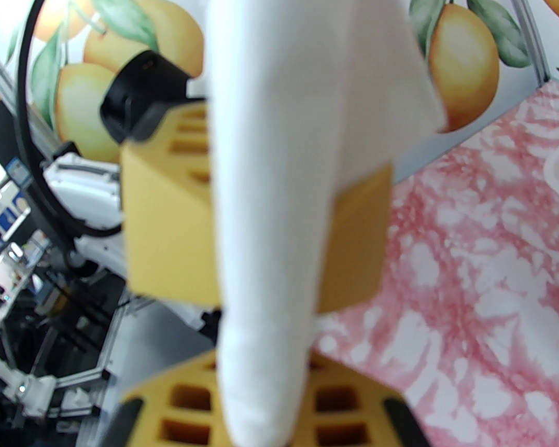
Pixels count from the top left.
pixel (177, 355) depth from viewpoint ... 0.636 metres.
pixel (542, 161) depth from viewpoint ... 0.424 metres.
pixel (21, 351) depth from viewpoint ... 2.408 metres.
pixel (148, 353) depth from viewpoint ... 0.695 metres.
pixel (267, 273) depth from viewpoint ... 0.046 metres.
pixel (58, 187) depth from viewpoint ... 0.317 metres.
